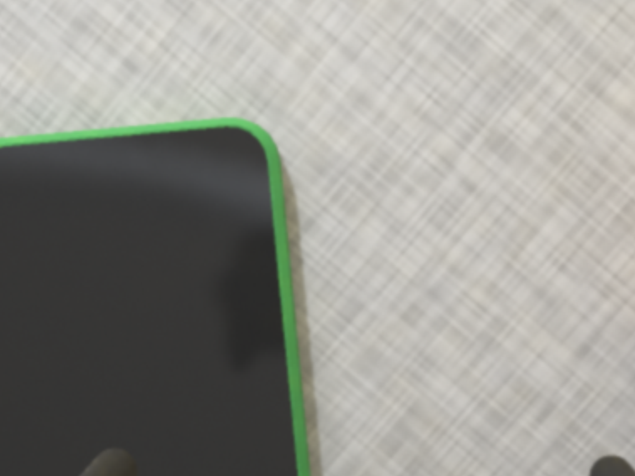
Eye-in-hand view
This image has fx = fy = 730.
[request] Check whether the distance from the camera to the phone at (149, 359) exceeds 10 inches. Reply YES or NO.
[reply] NO
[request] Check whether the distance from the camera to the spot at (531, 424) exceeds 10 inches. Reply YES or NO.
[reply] NO
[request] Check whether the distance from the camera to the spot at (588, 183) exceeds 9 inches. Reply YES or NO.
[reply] NO
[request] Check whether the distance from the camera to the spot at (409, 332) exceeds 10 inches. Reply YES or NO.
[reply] NO
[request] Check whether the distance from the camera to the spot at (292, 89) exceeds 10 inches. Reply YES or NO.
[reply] NO
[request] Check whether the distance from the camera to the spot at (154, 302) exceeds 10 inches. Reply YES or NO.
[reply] NO
